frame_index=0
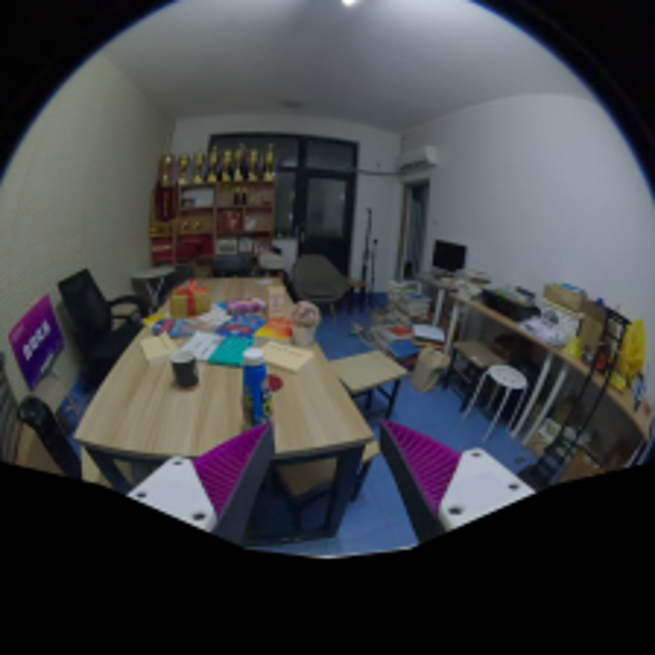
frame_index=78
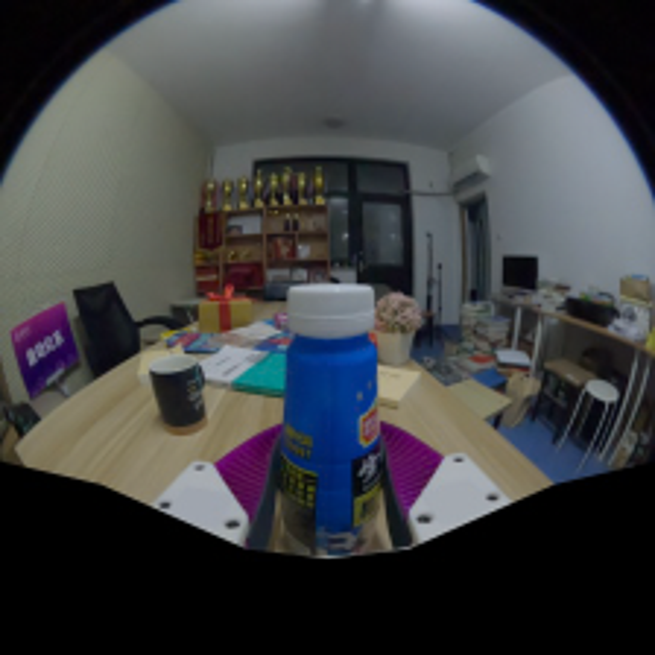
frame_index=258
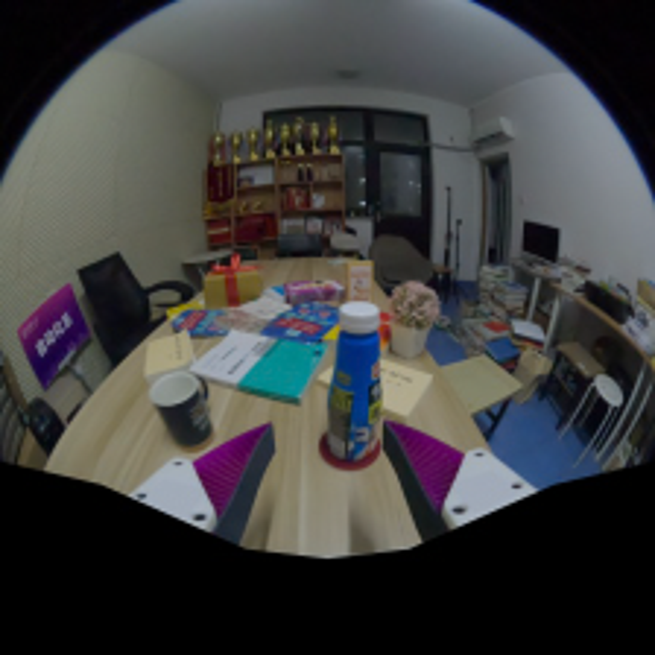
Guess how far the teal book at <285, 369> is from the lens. 50 centimeters.
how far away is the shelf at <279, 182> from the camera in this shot 280 centimeters.
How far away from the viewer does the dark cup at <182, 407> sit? 28 centimeters.
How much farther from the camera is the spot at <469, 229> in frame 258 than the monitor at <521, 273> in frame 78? 121 centimeters.
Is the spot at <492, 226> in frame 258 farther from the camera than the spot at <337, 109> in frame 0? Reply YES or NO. YES.
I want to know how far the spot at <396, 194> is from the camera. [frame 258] 313 centimeters.
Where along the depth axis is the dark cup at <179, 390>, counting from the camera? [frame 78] 29 centimeters.
